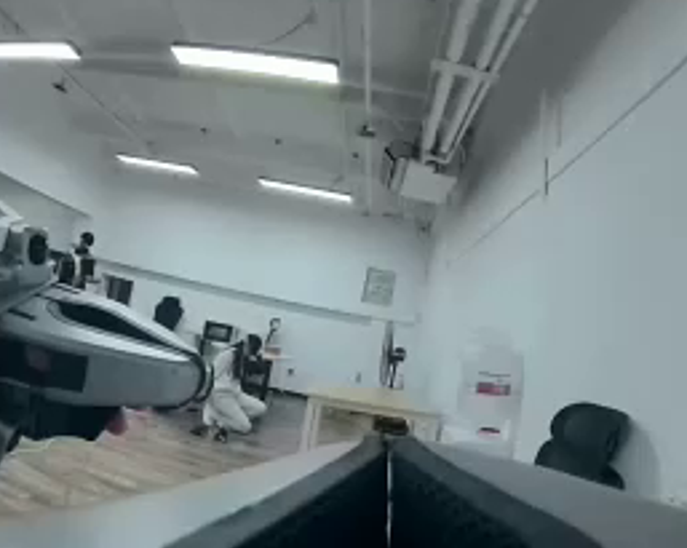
<question>Pixel (450, 185) — depth? In feet, please.</question>
<answer>13.0 ft</answer>
<question>What depth would a depth sensor at the camera report for pixel (399, 108)? In feet, please.</question>
<answer>12.2 ft</answer>
<question>From this vantage point, how far off is pixel (231, 78)? In feet, please.</question>
<answer>12.4 ft</answer>
<question>So how far away from us is pixel (49, 410) in this picture? In feet, please.</question>
<answer>0.6 ft</answer>
<question>Please tell me the depth of pixel (191, 52) as seen from the camera. In feet, please.</question>
<answer>8.4 ft</answer>
